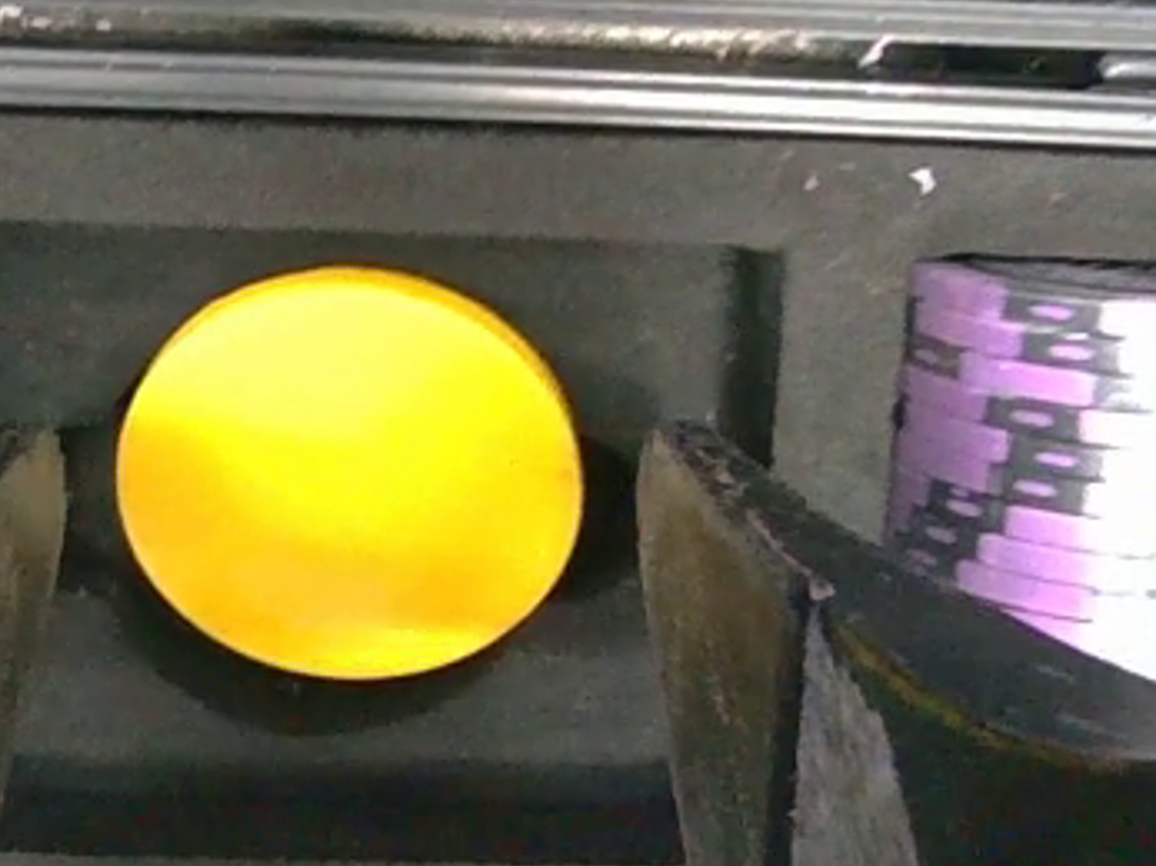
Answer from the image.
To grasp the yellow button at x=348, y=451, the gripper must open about 4.7 centimeters.
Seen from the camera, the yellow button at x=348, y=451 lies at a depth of 14.6 centimeters.
